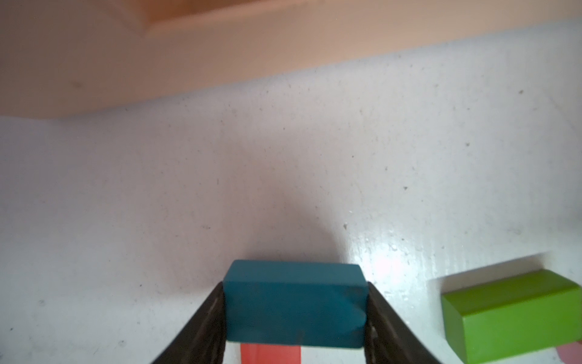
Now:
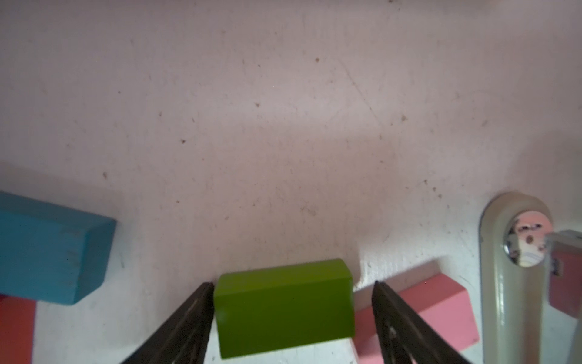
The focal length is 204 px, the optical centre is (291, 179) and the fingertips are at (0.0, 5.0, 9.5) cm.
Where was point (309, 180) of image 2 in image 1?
[514, 204]
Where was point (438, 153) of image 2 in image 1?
out of view
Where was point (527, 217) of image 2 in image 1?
out of view
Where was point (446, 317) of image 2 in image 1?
out of view
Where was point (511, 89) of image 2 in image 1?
out of view
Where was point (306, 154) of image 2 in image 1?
[511, 180]
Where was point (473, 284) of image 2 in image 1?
out of view
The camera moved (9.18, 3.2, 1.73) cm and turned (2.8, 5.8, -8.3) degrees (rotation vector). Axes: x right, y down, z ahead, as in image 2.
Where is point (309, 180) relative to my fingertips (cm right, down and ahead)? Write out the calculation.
In image 1: (514, 204)
Lens distortion: small
Without the rotation = (514, 204) rotated by (-2.8, -5.8, 8.3) degrees = (469, 239)
Parallax in x = 469 - 309 = 160 px
Pixels from centre = 469 - 291 = 178 px
Depth = (focal length * move right - pixels from centre * move ahead) / parallax = (204 * 9.18 - 178 * 1.73) / 160 = (1872.72 - 307.94) / 160 = 1564.78 / 160 = 9.8 cm
Right of the camera = (x - centre x) * depth / focal length = (309 - 291) * 9.8 / 204 = 0.9 cm
Down from the camera = (y - centre y) * depth / focal length = (180 - 179) * 9.8 / 204 = 0.0 cm
Offset = (right, down, depth) - fingertips = (0.9, 0.0, 9.8) - (0.0, 5.0, 9.5) = (0.9, -5.0, 0.3) cm
Would the fingertips close on that exact spot? no
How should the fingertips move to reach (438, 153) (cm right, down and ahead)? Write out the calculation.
In image 1: out of view, so can't triangulate
Depth ≈ 10.2 cm
Right of the camera = (x - centre x) * depth / focal length = (438 - 291) * 10.2 / 204 = 7.3 cm
Down from the camera = (y - centre y) * depth / focal length = (153 - 179) * 10.2 / 204 = -1.3 cm
Offset = (right, down, depth) - fingertips = (7.3, -1.3, 10.2) - (0.0, 5.0, 9.5) = (7.3, -6.3, 0.7) cm
Would the fingertips close on that exact spot? no
